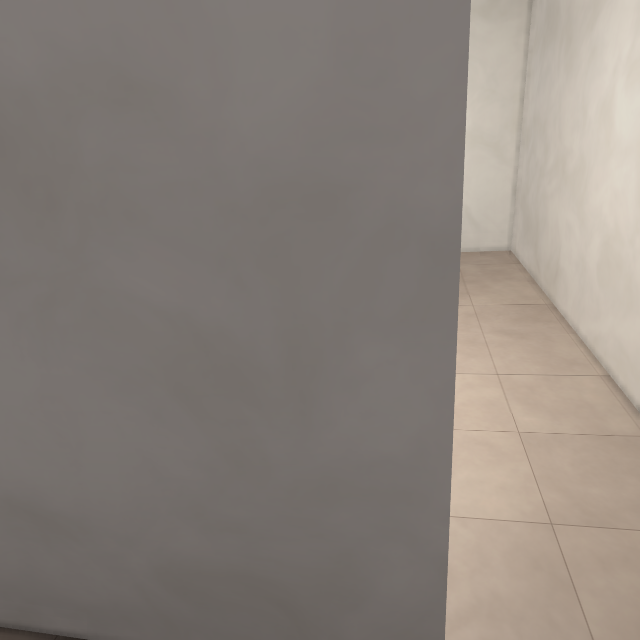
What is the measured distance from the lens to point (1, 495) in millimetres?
1103

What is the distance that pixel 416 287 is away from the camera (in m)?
0.708

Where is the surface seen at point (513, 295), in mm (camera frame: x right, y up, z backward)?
(1479, 187, -3434)

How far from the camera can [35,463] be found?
103.4 cm

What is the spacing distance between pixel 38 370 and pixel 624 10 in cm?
285.3

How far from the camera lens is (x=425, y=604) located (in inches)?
39.36

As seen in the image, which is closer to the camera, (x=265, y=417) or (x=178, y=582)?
(x=265, y=417)

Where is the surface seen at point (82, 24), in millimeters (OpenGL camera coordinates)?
(-336, 418, -636)

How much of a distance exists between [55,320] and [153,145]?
40.3 cm

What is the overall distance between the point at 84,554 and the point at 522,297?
3.181 metres

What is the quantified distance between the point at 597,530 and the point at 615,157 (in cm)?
178.2

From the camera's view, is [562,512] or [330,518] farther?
[562,512]

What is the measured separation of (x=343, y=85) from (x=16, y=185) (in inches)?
22.41

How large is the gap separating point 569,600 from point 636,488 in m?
0.593

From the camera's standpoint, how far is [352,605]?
1.044 meters

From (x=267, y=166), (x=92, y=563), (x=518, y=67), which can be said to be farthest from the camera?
(x=518, y=67)

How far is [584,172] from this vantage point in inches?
104.12

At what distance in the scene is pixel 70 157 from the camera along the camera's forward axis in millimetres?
719

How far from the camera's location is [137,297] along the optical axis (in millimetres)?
804

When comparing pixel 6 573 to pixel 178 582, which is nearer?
pixel 178 582

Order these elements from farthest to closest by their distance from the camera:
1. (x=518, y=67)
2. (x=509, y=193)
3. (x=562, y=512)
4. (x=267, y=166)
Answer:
(x=509, y=193) > (x=518, y=67) > (x=562, y=512) > (x=267, y=166)

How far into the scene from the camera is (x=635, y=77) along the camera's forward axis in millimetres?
2049

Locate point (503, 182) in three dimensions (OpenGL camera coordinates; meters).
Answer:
(1.751, 1.312, -4.287)
